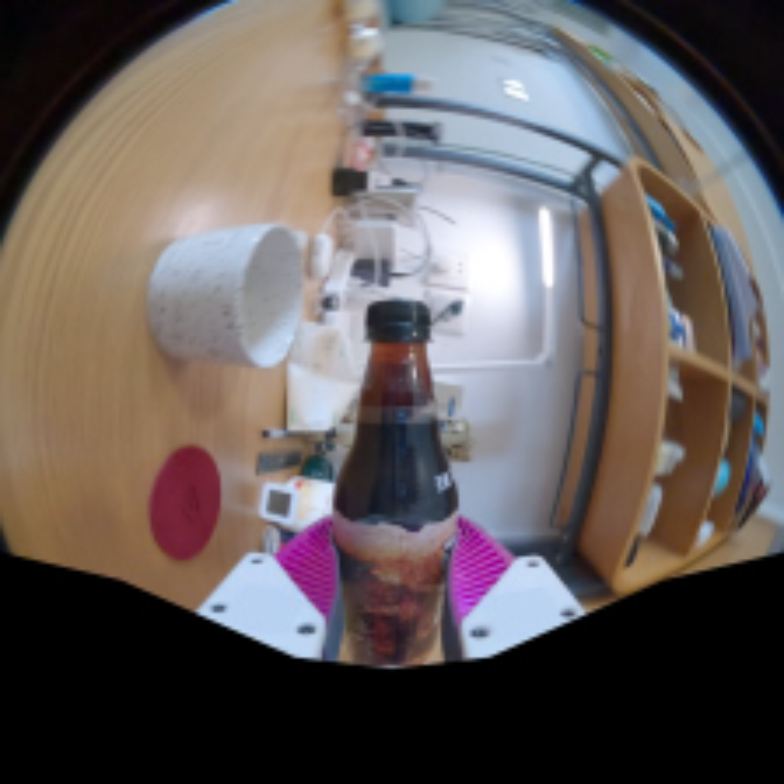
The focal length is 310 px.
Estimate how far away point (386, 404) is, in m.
0.103
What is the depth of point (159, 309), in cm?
11.7
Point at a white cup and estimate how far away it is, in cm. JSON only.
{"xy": [232, 292], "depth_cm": 10.8}
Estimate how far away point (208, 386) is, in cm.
19.4
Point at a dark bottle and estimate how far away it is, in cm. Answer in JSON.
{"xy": [393, 474], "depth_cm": 9.9}
